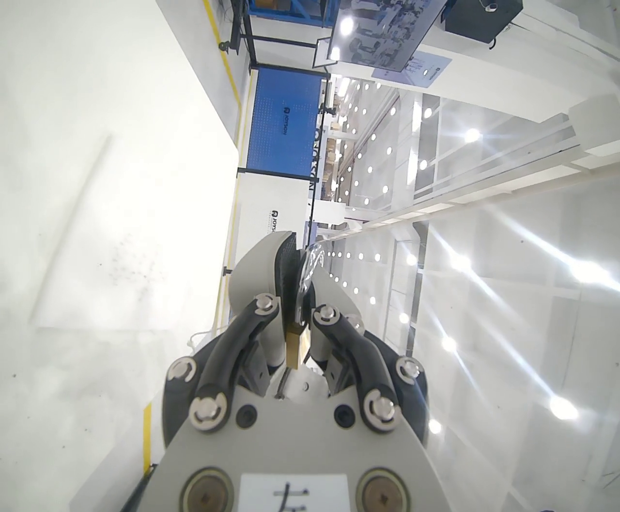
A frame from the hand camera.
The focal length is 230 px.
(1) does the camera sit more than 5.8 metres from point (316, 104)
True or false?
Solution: False.
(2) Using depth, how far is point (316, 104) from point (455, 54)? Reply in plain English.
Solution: Just about 1.70 metres.
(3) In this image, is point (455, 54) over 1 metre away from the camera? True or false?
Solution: True.
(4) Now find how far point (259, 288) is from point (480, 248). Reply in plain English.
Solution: 4.85 metres or so.
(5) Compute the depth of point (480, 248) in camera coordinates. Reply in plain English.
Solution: Roughly 3.85 metres from the viewpoint.
